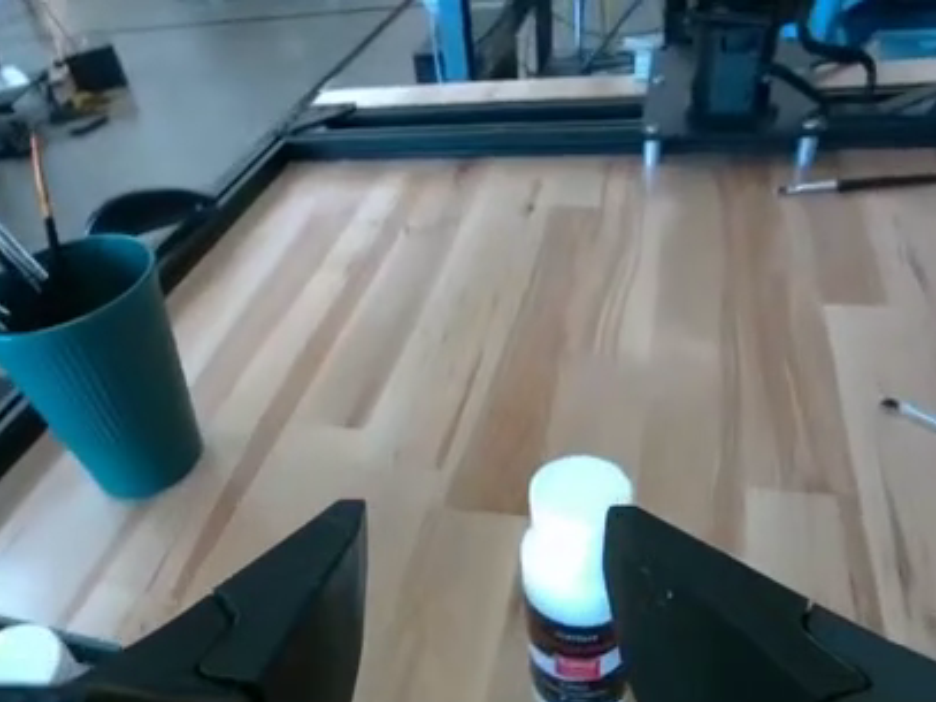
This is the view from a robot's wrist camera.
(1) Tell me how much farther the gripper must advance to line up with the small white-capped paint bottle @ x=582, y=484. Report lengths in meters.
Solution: About 0.084 meters.
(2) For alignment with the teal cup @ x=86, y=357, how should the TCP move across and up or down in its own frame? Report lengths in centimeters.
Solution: Left 14.6 centimeters, then down 2.3 centimeters.
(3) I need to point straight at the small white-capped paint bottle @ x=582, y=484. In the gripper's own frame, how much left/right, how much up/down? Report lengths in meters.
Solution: Right 0.033 meters, then down 0.029 meters.
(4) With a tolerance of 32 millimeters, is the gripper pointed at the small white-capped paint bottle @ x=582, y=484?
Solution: Nope.
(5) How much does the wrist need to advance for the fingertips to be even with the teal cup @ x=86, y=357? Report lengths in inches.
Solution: About 7.6 inches.
